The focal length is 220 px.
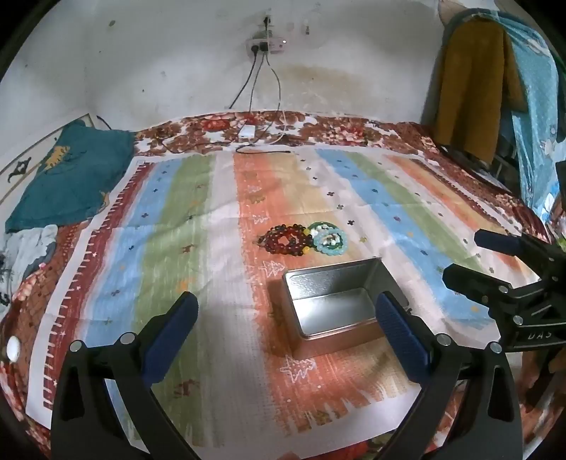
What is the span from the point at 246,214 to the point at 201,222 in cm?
9.6

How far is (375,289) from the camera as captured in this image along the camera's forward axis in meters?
0.294

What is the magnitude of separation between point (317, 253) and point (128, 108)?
1.177 meters

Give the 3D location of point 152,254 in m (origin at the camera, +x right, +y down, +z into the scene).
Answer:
(-0.246, 0.038, 0.343)

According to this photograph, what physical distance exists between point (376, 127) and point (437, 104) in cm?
57.8

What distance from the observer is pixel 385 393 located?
0.568ft

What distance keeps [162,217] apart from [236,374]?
374 millimetres

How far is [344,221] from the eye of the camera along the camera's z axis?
463mm

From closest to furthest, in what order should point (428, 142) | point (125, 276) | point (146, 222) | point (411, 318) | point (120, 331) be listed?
point (411, 318), point (120, 331), point (125, 276), point (146, 222), point (428, 142)

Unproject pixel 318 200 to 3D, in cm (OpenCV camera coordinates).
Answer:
(7.8, -8.1, 52.1)

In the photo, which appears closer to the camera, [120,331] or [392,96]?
[120,331]

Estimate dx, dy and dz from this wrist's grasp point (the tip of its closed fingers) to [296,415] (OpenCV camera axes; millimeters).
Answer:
(11, 155, 38)

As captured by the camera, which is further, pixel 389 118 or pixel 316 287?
pixel 389 118

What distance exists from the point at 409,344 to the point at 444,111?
4.779ft

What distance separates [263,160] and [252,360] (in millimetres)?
602

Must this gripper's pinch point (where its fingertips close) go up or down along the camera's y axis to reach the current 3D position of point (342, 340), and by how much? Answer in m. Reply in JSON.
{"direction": "down", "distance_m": 0.087}

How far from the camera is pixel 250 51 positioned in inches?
30.15

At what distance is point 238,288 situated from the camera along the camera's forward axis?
12.24 inches

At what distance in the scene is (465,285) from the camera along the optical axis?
0.101 meters

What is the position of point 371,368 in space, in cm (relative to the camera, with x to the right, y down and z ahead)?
(10.5, 16.7, 21.8)

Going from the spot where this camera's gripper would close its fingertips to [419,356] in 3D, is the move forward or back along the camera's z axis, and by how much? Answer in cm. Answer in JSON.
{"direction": "back", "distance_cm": 7.2}

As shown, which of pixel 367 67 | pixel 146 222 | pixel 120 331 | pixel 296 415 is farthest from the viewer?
pixel 367 67

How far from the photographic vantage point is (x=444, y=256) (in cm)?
39.7

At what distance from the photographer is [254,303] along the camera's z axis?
0.964 feet

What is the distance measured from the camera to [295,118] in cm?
96.7

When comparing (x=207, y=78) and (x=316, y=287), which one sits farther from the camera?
(x=207, y=78)

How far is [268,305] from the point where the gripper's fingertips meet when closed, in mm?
179
